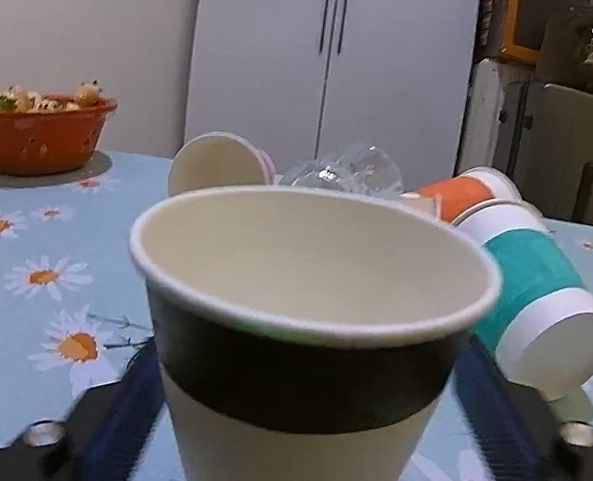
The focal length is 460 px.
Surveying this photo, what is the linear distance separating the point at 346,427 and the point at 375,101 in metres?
1.57

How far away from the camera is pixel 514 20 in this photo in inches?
44.59

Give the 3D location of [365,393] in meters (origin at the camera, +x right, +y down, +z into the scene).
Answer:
(0.010, 0.023, 0.066)

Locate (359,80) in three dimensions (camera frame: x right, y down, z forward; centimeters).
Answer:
(21.9, -55.7, 151.7)

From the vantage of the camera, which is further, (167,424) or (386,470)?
(167,424)

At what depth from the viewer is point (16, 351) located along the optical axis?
172 millimetres

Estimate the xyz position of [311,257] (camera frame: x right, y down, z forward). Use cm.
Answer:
(0.4, 0.4, 12.0)

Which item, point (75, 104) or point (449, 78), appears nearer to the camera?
point (75, 104)

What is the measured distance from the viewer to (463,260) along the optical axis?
97 mm

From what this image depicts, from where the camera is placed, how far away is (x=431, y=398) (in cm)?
7.8

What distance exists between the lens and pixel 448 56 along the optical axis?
4.733 feet

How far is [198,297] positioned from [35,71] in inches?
39.19

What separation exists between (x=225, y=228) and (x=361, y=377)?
0.195 ft

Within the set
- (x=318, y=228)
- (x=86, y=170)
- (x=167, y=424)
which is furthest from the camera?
(x=86, y=170)

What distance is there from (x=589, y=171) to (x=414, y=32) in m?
0.78

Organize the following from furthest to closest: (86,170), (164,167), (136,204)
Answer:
(164,167) → (86,170) → (136,204)

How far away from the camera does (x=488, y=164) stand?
1.34 metres

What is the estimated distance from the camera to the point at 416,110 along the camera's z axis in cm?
152.2

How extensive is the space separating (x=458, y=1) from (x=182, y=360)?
166.2 cm

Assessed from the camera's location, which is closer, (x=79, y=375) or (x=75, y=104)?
(x=79, y=375)

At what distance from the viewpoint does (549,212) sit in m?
1.07

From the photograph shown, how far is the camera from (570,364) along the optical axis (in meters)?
0.17

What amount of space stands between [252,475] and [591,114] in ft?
4.02
